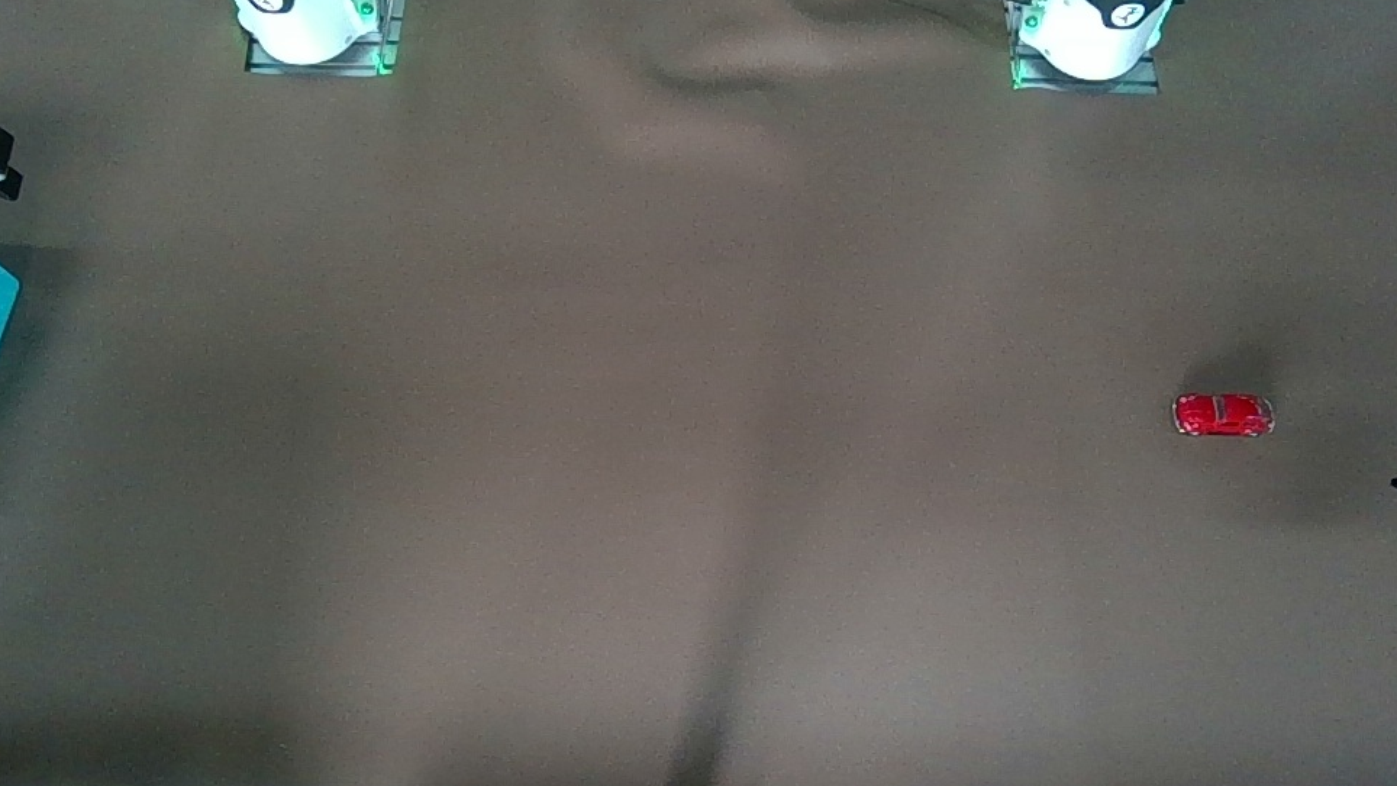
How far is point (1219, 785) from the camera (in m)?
0.97
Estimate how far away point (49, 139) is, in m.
1.22
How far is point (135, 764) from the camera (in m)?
0.98
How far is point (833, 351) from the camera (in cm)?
112.3
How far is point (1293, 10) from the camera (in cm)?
127.9
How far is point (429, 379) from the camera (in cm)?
111.3
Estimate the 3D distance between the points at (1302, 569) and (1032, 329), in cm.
39.0
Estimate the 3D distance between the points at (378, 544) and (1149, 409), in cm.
89.7
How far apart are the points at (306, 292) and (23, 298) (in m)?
0.34
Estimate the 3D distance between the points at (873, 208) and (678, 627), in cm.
56.7
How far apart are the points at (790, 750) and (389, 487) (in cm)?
52.7
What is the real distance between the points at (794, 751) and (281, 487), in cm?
64.0
